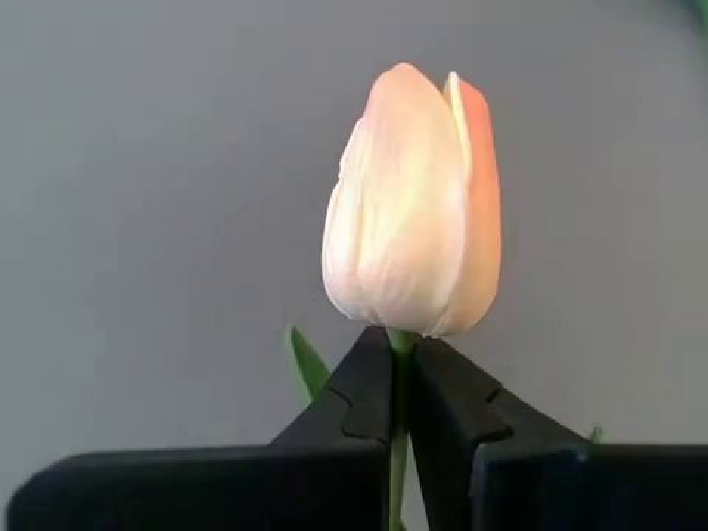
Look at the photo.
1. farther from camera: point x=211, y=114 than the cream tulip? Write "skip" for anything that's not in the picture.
Yes.
